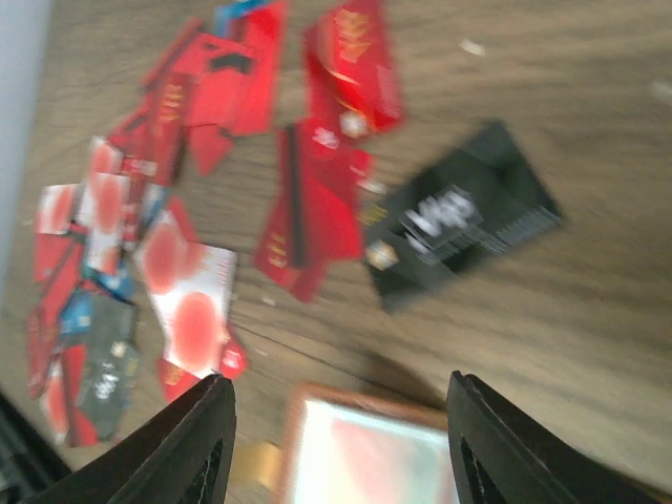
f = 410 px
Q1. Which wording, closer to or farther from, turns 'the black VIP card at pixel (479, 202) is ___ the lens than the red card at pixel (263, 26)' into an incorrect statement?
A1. farther from

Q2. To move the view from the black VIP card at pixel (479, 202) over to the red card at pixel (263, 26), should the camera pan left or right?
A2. left

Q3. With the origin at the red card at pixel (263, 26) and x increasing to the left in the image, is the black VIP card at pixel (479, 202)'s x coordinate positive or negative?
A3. negative

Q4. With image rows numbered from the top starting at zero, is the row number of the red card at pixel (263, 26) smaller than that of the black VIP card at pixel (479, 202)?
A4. yes

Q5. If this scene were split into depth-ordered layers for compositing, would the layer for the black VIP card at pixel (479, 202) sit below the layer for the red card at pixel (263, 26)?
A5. no

